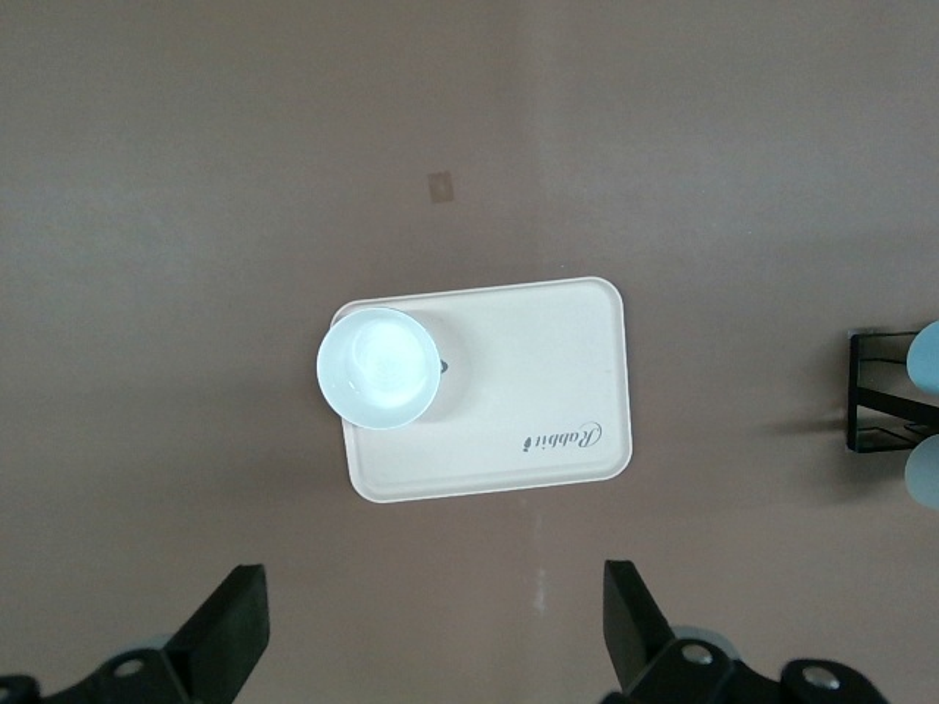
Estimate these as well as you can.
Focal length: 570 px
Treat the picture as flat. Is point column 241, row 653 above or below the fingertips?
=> below
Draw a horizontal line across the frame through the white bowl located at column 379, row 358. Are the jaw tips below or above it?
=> below
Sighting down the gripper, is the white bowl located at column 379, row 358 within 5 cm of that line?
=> no
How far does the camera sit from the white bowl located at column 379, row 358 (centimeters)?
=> about 58.9 cm
